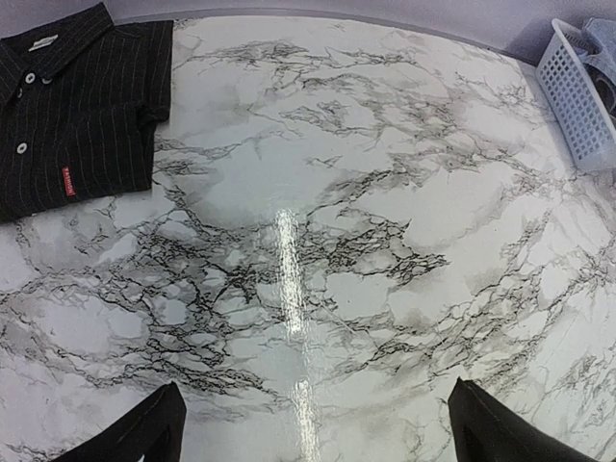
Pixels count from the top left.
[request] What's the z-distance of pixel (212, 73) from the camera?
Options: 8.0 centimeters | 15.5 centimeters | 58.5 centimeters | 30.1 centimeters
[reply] 30.1 centimeters
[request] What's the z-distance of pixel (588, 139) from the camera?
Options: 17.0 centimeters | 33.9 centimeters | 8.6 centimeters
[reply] 33.9 centimeters
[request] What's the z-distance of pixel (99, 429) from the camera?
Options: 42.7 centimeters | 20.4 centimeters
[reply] 20.4 centimeters
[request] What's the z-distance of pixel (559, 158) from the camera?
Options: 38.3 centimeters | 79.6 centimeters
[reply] 38.3 centimeters
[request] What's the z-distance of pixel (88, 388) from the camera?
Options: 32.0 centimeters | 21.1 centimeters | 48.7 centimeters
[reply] 21.1 centimeters
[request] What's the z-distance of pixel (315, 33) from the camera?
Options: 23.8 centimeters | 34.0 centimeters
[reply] 34.0 centimeters
